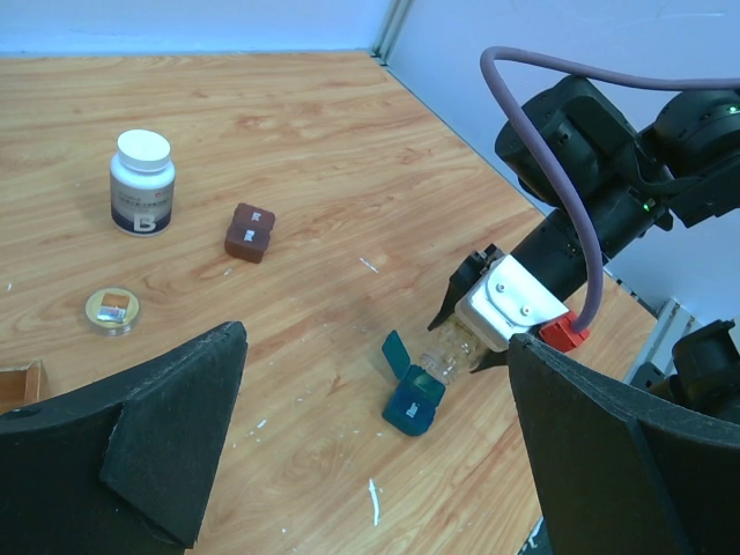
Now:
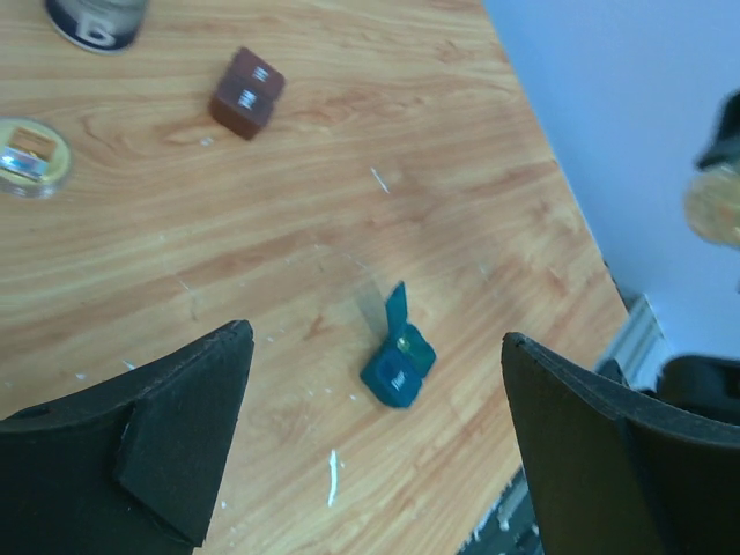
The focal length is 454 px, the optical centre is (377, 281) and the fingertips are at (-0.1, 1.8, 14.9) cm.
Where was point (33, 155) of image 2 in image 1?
[117, 307]
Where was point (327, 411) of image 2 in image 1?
[359, 448]
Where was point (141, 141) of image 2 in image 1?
[183, 283]
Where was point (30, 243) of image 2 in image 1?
[122, 364]
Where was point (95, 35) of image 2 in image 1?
[144, 226]
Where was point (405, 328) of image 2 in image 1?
[409, 369]
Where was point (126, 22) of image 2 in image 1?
[161, 212]
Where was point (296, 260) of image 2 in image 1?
[310, 338]
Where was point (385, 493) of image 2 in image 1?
[427, 510]
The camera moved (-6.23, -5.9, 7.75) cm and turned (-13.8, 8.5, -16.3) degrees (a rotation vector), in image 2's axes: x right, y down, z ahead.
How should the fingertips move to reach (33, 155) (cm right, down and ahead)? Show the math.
Match in image 1: (117, 307)
Lens distortion: small
With the camera's turn undone = (117, 307) rotated by (13.8, -8.5, 16.3) degrees = (27, 98)
Shift in y = 98 - 155 = -57 px
Pixels from centre = 98 - 281 = -183 px
Depth = (focal length * move down - pixels from centre * move ahead) / shift = (454 * (-5.9) - (-183) * 7.75) / (-57) = (-2678.6 - (-1418.25)) / (-57) = -1260.35 / (-57) = 22.1 cm
Right of the camera: about -17.0 cm
Down from the camera: about -6.3 cm
From the fingertips = (right, down, depth) - fingertips = (-17.0, -6.3, 22.1) - (-0.1, 1.8, 14.9) = (-16.9, -8.1, 7.2) cm
Between the fingers? no
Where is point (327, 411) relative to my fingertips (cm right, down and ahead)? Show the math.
Match in image 1: (359, 448)
Lens distortion: small
With the camera's turn undone = (359, 448) rotated by (13.8, -8.5, 16.3) degrees = (264, 315)
Shift in y = 315 - 411 = -96 px
Pixels from centre = 315 - 281 = 34 px
Depth = (focal length * move down - pixels from centre * move ahead) / shift = (454 * (-5.9) - 34 * 7.75) / (-96) = (-2678.6 - 263.5) / (-96) = -2942.1 / (-96) = 30.6 cm
Right of the camera = (x - centre x) * depth / focal length = (327 - 377) * 30.6 / 454 = -3.4 cm
Down from the camera = (y - centre y) * depth / focal length = (411 - 281) * 30.6 / 454 = 8.8 cm
From the fingertips = (right, down, depth) - fingertips = (-3.4, 8.8, 30.6) - (-0.1, 1.8, 14.9) = (-3.3, 7.0, 15.7) cm
Between the fingers? no
